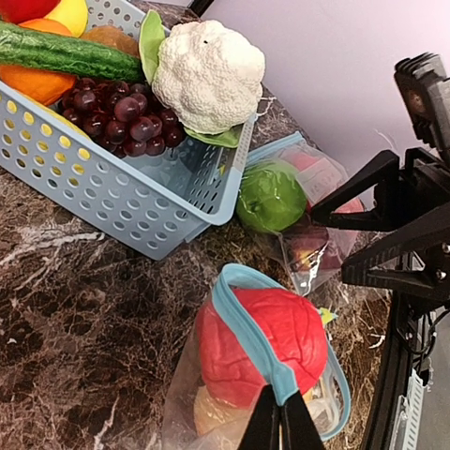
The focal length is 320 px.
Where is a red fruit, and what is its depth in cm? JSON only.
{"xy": [288, 319], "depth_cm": 13.8}
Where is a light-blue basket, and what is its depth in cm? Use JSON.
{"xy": [151, 202], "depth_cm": 19.4}
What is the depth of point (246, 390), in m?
0.124
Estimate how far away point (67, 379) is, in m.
0.158
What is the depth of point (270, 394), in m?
0.083
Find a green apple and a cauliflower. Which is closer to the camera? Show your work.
Green apple: at (272, 201), depth ≈ 30.8 cm
Cauliflower: at (209, 74), depth ≈ 24.3 cm
Comparison: 24.3 < 30.8
Answer: cauliflower
